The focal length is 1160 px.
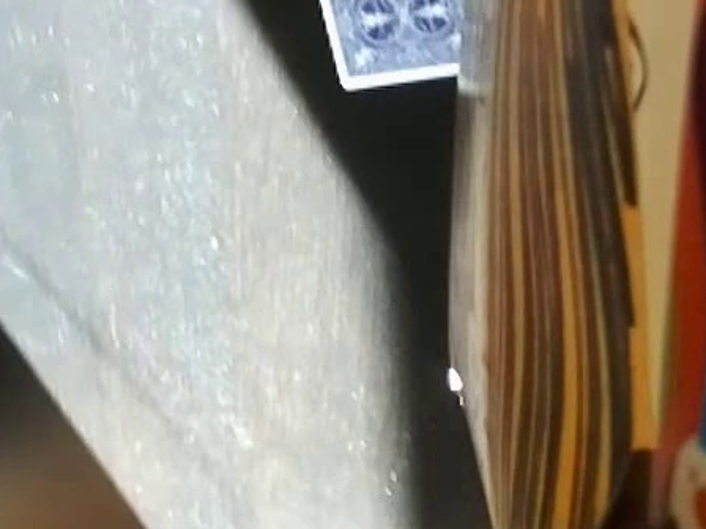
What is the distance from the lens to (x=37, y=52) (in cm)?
71.3

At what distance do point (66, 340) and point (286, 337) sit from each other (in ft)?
0.585

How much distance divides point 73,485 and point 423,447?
1.008 feet

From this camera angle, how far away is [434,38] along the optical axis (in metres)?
0.590

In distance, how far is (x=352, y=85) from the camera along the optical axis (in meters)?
0.622

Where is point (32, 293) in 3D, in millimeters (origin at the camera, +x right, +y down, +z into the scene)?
(-213, 21, 806)

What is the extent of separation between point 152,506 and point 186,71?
33.4 cm

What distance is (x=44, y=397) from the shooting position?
33.30 inches

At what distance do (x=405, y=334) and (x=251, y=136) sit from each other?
141 millimetres

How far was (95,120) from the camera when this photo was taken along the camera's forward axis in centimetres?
71.5

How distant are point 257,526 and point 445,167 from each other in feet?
1.039

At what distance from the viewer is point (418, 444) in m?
0.701

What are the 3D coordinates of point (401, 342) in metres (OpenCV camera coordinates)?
(0.029, 0.046, 0.677)

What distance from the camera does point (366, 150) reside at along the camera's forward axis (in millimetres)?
634

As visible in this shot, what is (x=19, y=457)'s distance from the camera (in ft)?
2.911

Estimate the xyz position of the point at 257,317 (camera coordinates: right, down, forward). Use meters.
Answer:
(-0.058, 0.033, 0.721)

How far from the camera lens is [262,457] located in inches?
30.22

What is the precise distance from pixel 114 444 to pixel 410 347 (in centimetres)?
26.9
